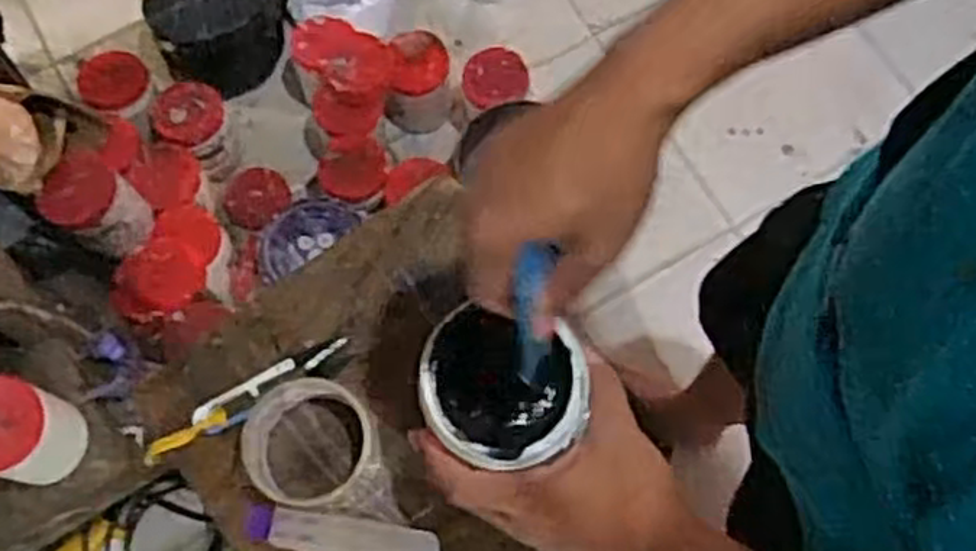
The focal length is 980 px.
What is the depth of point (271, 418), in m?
0.654
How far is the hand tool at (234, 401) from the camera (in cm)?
70.3
